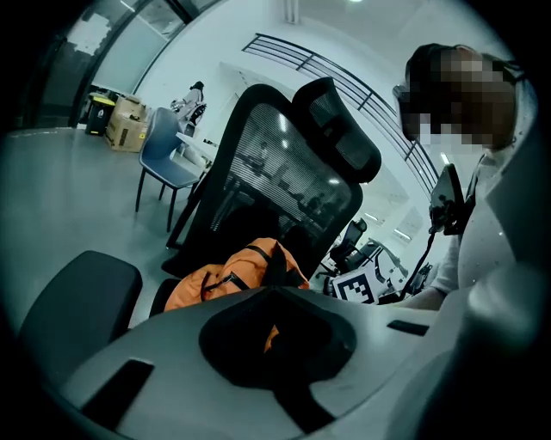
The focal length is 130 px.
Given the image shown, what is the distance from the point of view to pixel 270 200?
12.66 inches

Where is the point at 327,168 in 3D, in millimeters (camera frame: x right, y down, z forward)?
(155, -156, 353)

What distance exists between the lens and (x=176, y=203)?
1.25 meters

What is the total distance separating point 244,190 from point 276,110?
0.664 ft

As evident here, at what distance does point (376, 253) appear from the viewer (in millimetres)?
1876

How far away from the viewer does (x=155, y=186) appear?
1.19 meters

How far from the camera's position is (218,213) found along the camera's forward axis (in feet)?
0.90

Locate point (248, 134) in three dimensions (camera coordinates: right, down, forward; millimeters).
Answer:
(-56, -183, 244)

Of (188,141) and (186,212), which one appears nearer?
(188,141)

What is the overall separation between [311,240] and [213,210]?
0.30 metres

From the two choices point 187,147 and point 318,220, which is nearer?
point 318,220

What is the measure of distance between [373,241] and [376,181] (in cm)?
191.2

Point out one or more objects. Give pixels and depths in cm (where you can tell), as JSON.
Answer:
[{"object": "black office chair", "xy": [268, 173], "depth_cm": 29.6}, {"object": "bag", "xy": [219, 284]}, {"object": "blue chair", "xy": [168, 159], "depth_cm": 91.3}]

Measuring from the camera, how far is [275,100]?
235 mm

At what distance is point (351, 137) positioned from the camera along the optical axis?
31.2 cm

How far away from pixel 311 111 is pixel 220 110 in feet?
14.11

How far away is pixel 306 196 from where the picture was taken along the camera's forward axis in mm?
359

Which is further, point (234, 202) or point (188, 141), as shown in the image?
point (188, 141)
